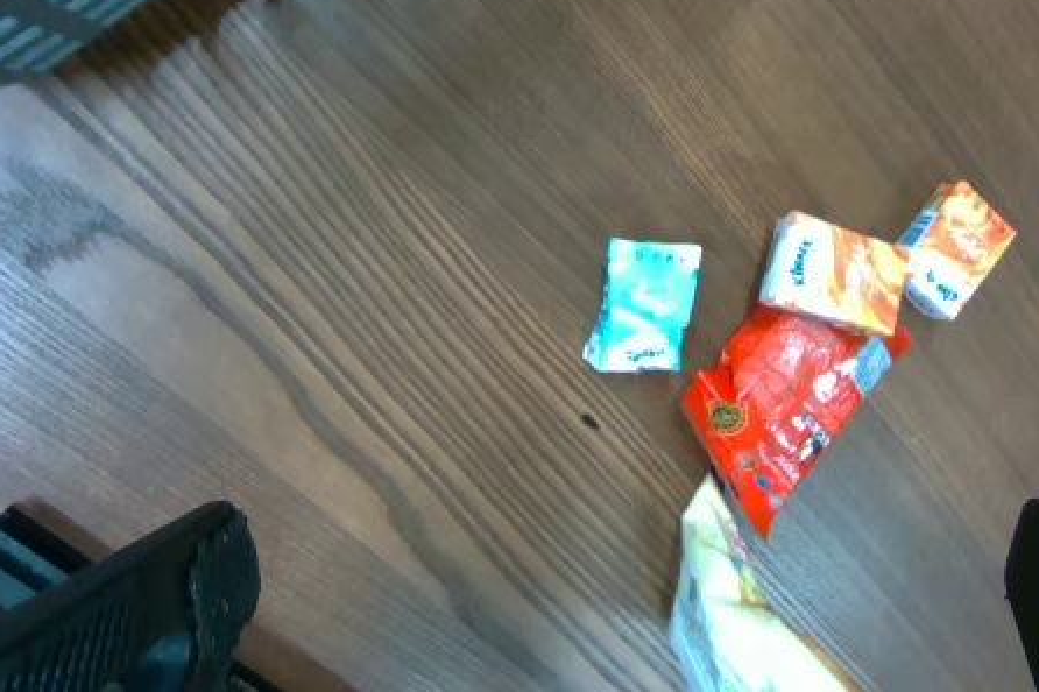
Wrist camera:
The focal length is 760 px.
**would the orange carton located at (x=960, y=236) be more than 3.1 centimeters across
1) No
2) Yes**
2) Yes

